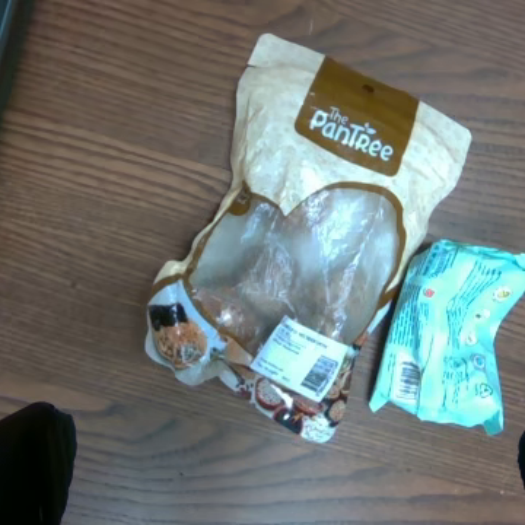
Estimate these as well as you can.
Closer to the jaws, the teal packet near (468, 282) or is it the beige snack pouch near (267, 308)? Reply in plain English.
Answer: The beige snack pouch is nearest.
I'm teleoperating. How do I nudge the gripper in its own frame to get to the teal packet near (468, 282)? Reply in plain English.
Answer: The gripper should go 106 mm right, 63 mm down and 181 mm forward.
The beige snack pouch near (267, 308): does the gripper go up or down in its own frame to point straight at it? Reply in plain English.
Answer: Go down.
